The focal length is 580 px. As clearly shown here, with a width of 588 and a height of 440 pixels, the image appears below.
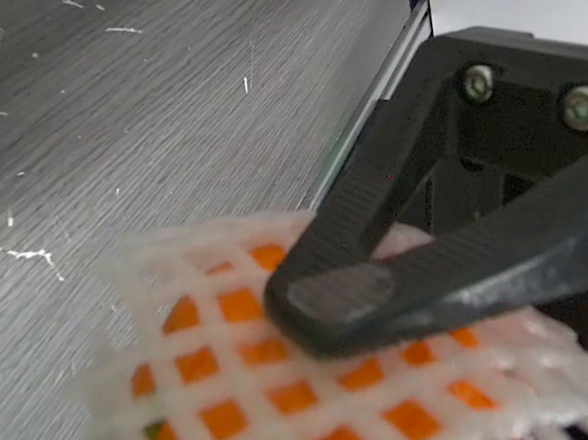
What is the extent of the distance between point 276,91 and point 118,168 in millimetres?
148

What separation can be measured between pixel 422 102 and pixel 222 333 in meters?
0.058

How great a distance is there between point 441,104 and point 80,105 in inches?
5.98

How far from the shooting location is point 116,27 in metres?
0.229

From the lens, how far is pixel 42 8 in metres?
0.197

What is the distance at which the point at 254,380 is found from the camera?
73 mm

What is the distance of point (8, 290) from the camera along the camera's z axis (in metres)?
0.196

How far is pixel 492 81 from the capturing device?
0.360 ft

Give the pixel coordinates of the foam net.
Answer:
[364, 404]

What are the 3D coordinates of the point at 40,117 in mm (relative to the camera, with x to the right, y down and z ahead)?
(-88, -34, 200)

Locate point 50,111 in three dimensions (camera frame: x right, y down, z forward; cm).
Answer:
(-8.6, -3.7, 20.4)

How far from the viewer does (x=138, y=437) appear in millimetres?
71

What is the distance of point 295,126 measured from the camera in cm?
39.0

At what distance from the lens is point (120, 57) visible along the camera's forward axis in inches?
9.19
